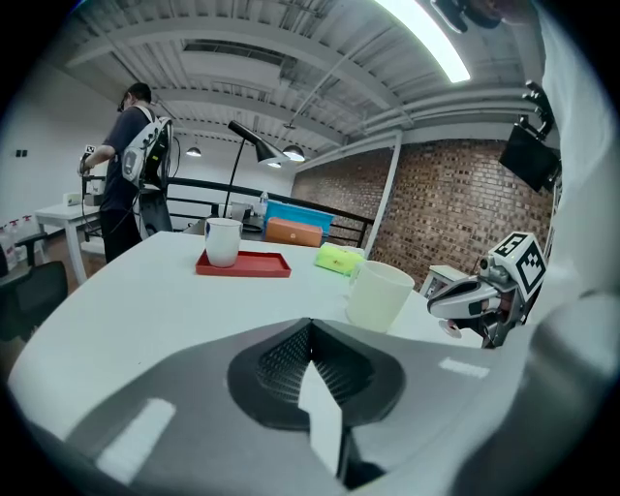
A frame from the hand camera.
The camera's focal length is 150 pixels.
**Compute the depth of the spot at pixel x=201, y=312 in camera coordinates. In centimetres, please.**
Roughly 16.9 cm from the viewpoint.

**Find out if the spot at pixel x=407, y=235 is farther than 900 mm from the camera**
yes

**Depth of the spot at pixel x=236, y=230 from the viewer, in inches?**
Somewhere near 10.9 in.

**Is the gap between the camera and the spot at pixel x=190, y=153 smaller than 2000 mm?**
no

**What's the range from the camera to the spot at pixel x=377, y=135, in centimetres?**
About 225.3 cm.

